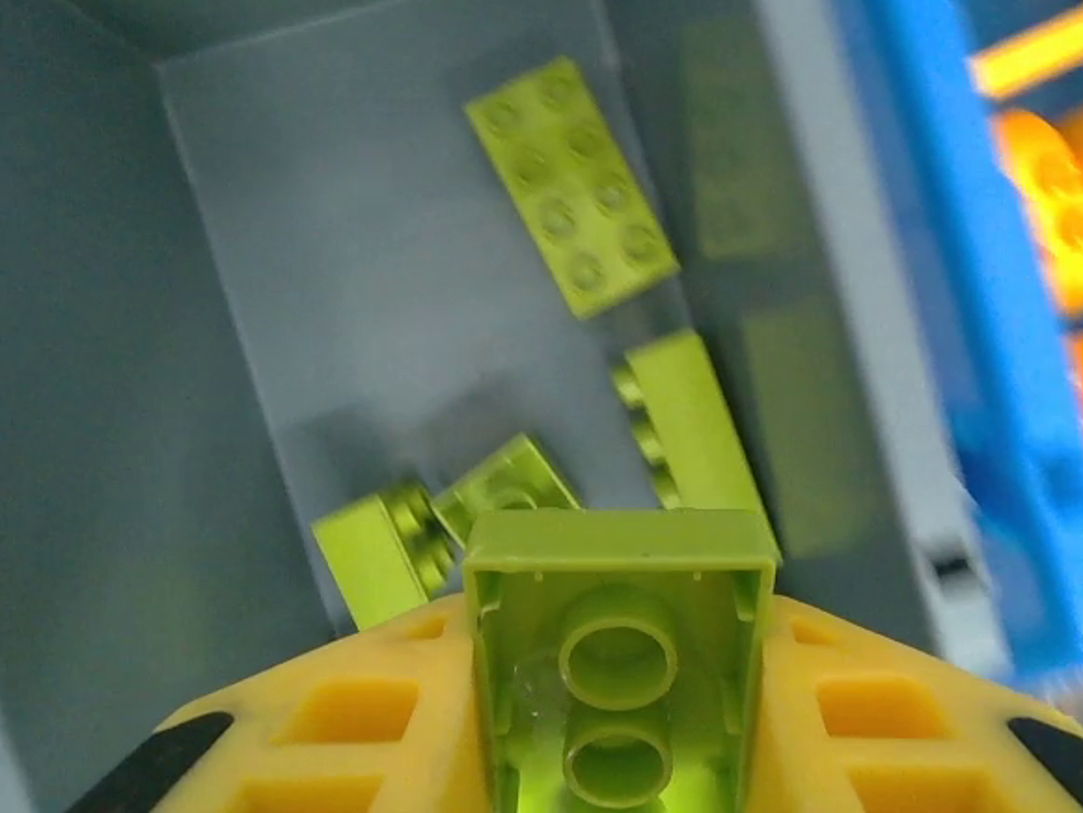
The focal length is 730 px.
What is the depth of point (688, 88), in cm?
15.4
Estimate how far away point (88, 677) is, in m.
0.118
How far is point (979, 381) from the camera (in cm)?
11.6
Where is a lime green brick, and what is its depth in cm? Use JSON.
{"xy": [545, 133], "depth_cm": 19.5}
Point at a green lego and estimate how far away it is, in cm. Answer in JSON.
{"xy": [619, 621], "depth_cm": 7.6}
